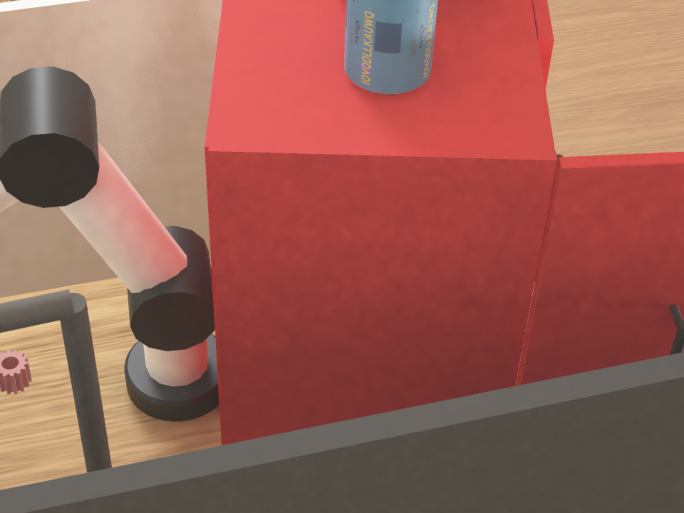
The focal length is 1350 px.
the gear seen at (14,372) to pixel (600,147) straight line (meters) ... 2.0
pixel (578,368) distance from viewpoint (meters) ... 1.3
less depth (the gear seen at (14,372) vs pixel (12,258)) ... gear seen at (14,372)
pixel (229,430) or pixel (600,147) farther away ... pixel (600,147)
depth difference (pixel (157,397) farther than pixel (437,107)) (meters) ... 0.4
